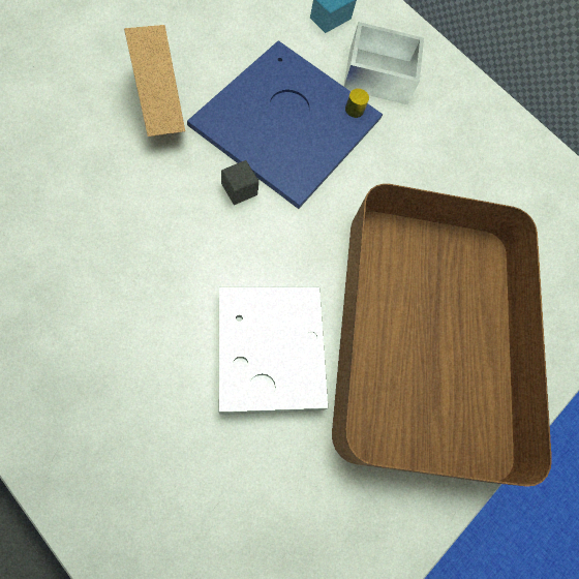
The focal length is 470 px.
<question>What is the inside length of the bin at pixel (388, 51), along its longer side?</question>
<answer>8.4 cm</answer>
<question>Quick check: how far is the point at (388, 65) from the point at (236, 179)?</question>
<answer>31.1 cm</answer>
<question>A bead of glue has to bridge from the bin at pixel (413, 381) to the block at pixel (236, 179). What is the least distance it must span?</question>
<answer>12.4 cm</answer>
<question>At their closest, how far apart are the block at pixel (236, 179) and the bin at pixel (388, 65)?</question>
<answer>20.2 cm</answer>
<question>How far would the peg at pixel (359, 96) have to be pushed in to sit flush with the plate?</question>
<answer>2.5 cm</answer>
